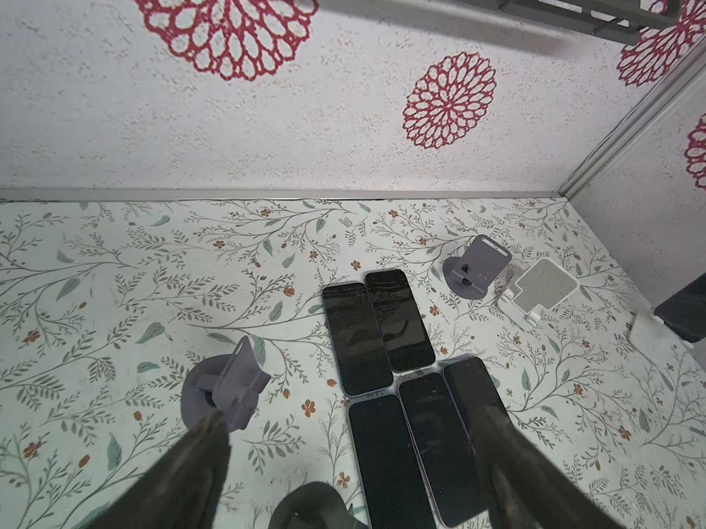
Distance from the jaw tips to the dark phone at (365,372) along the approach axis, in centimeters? Estimated 23.4 cm.
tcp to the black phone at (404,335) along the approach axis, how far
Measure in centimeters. Approximately 28.7 cm.
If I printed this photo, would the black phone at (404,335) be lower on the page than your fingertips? No.
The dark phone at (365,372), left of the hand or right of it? From what I can see, right.
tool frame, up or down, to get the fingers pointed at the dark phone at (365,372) In gripper coordinates, the vertical direction toward the dark phone at (365,372) is down.
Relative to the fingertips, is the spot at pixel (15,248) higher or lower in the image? In the image, the spot at pixel (15,248) appears higher than the fingertips.
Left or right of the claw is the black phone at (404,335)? right
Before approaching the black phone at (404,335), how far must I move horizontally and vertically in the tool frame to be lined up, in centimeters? The alignment correction needed for the black phone at (404,335) in the tool frame is 7.6 cm to the right and 21.9 cm down.
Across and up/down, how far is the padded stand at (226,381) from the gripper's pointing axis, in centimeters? Go 11.2 cm to the left and 13.6 cm down.
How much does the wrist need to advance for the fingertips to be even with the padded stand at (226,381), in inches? 5.5 in more.
